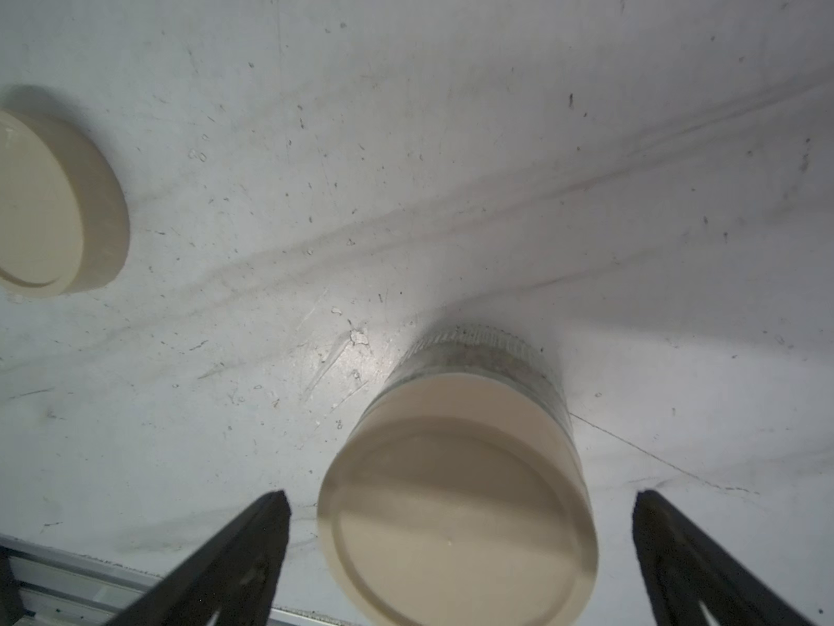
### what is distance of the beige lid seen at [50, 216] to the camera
15.6 cm.

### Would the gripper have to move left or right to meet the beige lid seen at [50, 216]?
Left.

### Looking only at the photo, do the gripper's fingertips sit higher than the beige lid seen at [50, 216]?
No.

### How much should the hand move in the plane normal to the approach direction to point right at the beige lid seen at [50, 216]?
Left 18.4 cm; up 5.4 cm.

